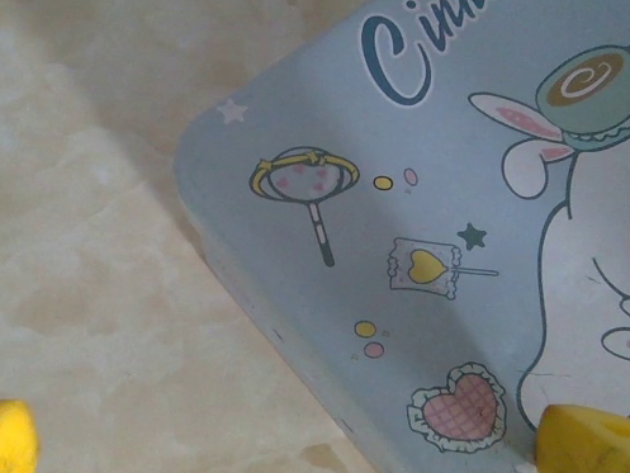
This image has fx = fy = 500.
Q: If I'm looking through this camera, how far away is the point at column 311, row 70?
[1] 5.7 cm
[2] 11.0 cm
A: [2] 11.0 cm
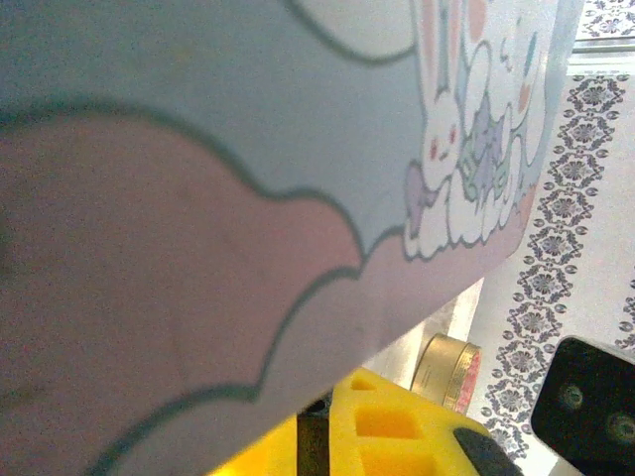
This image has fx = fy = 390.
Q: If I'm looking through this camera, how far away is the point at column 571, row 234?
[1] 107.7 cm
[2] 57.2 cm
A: [2] 57.2 cm
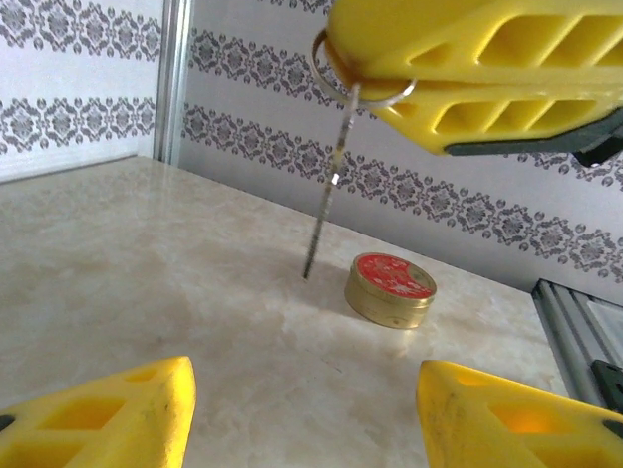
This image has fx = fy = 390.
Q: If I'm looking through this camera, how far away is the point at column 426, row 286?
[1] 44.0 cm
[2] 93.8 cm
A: [1] 44.0 cm
